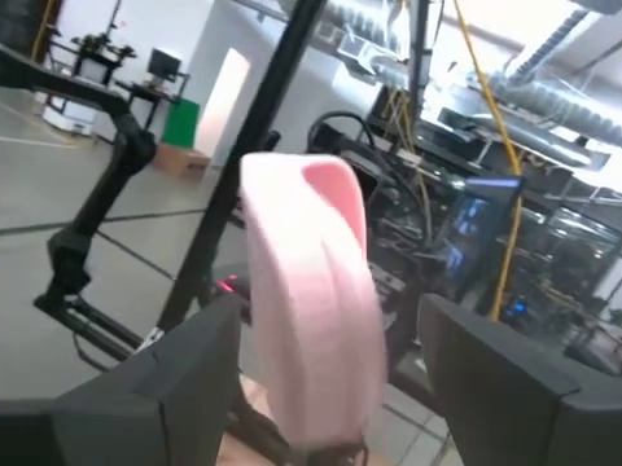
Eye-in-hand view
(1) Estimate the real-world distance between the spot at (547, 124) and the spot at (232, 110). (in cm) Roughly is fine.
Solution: About 371 cm.
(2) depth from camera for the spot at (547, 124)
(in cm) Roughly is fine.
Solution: It's about 381 cm away.
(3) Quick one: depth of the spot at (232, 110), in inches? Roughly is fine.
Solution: I'd say 221 in.
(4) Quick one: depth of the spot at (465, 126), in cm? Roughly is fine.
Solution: Roughly 428 cm.
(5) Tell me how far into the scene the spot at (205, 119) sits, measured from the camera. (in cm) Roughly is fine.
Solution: The spot at (205, 119) sits about 560 cm away.
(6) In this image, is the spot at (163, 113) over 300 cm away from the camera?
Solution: yes
